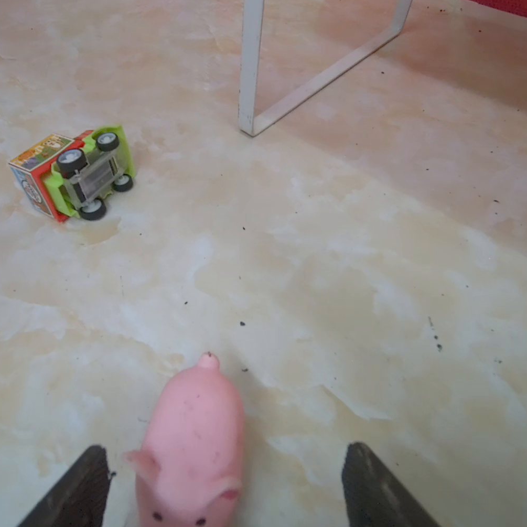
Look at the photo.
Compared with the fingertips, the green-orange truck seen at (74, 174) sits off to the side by 7.2 centimeters to the left.
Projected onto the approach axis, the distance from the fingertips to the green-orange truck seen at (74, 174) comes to 10.4 centimeters.
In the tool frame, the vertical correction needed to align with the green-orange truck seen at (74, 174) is 4.9 centimeters up.
